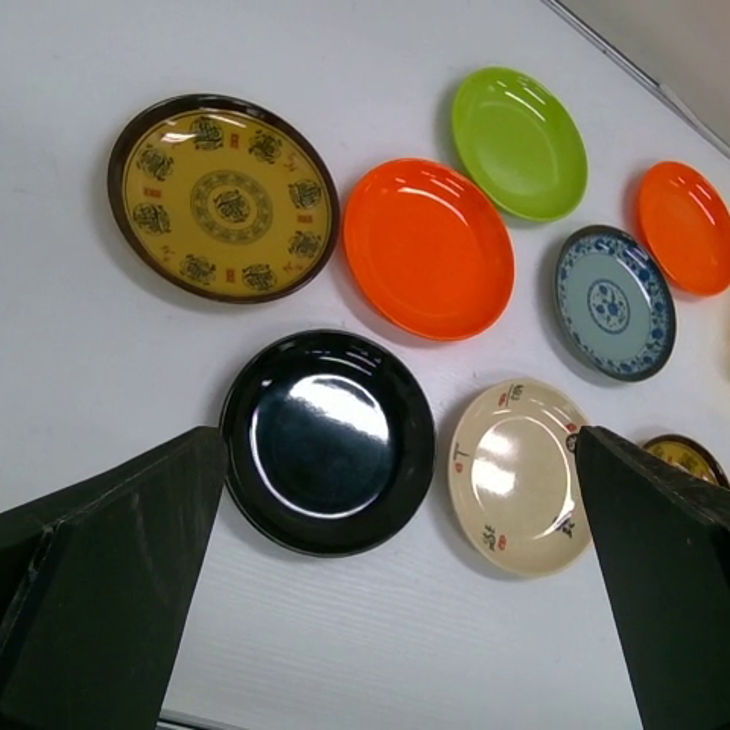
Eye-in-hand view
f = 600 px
Question: If you use the brown-and-gold patterned plate @ 222,196 as a reference, is the cream plate @ 513,479 on the left or the right in the photo?
Answer: right

Question: Looking at the picture, would you say the black plate @ 327,422 is left or right of the cream plate @ 513,479?
Answer: left

Question: quick one: in the image, would the cream plate @ 513,479 go down or up to get to the brown-and-gold patterned plate @ 222,196?
Answer: up

Question: To drag the brown-and-gold patterned plate @ 222,196 across to the black plate @ 327,422, does it go up or down in the image?
Answer: down

